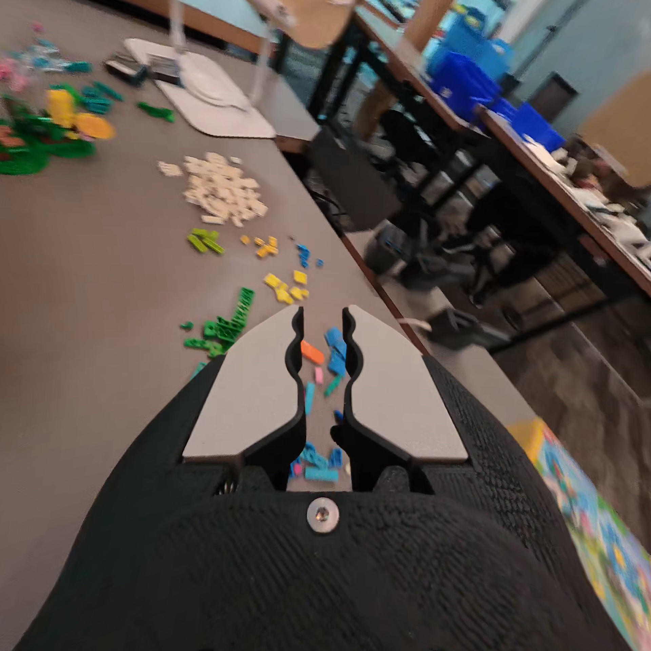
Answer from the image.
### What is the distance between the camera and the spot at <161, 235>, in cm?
around 30.9 centimeters

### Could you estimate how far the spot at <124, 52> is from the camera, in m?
around 0.431 meters

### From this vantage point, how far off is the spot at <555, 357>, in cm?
around 240.2 centimeters

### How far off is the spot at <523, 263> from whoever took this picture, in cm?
around 178.3 centimeters

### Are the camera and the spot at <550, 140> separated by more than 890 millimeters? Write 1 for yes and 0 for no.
1

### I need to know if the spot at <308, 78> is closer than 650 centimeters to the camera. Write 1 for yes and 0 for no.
1

